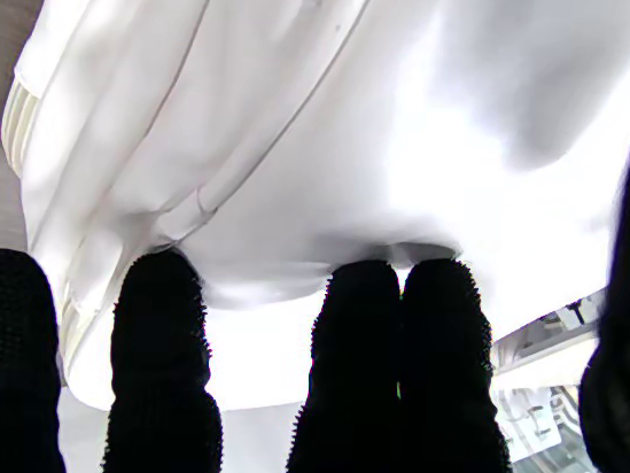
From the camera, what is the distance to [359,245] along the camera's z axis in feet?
0.40

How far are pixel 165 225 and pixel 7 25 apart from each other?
0.09 metres

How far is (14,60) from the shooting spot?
17.3 cm

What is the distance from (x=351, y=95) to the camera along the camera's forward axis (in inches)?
3.79

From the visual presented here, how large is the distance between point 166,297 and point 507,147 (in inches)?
2.47

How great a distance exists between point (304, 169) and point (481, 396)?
5.0 centimetres

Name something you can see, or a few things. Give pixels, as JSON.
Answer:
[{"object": "white pouch", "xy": [381, 92]}]

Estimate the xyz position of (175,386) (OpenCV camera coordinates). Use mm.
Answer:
(-23, 24, 99)

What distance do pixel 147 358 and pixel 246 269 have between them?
0.03 metres

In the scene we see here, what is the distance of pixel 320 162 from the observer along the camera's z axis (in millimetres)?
105

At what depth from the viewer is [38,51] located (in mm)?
158

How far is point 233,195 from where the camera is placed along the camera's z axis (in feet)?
0.36

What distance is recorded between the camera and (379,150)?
104mm

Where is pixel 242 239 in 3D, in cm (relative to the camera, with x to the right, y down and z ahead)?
(-1.4, 0.1, 11.7)

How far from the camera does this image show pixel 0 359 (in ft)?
0.31
